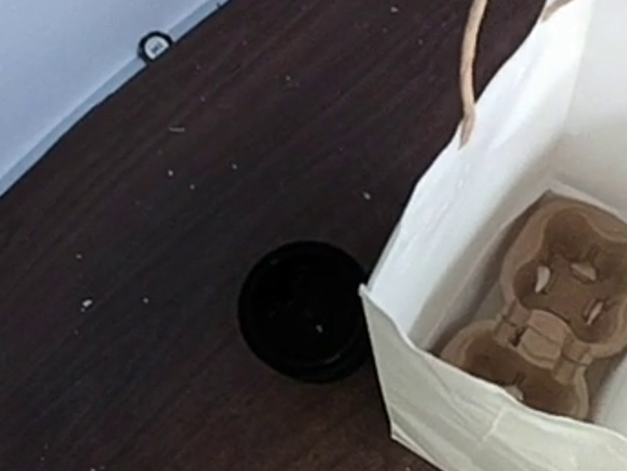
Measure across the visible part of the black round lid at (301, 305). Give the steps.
True size ≈ 9.3 cm
Opposite edges: (296, 241), (307, 381)
Size in pixels = √((307 - 296)² + (381 - 241)²) = 140 px
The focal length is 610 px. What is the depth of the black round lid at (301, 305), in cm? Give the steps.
Distance = focal length · true size / size in pixels = 610 · 9.3 / 140 = 40.5 cm
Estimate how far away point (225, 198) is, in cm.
52.2
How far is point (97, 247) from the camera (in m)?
0.526
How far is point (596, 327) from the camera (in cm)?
40.4
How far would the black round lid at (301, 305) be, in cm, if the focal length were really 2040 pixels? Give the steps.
Distance = focal length · true size / size in pixels = 2040 · 9.3 / 140 = 135.5 cm
